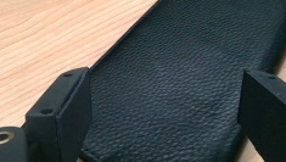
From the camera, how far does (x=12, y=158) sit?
0.188ft

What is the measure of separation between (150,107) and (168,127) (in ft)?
0.05

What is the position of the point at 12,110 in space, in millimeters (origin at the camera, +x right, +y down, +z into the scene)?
(-77, 17, 156)

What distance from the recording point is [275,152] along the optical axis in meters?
0.08

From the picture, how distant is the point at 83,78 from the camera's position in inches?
3.62

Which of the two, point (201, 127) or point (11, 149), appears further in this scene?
point (201, 127)

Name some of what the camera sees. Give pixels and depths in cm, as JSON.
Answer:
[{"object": "wallet", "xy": [187, 90], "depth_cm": 14.1}]

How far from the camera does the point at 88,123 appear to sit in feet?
0.31

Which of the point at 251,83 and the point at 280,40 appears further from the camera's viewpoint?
the point at 280,40

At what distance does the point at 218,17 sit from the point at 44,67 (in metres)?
0.12

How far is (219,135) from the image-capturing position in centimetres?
12.5

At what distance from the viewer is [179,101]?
13.7 centimetres

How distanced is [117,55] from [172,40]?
3.5 cm

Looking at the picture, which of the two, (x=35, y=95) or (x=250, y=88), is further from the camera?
(x=35, y=95)

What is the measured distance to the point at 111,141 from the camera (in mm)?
125

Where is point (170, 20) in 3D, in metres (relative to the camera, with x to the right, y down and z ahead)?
(0.019, -0.041, 0.177)

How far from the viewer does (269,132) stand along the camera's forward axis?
3.19 inches

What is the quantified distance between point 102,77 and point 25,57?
7.0cm
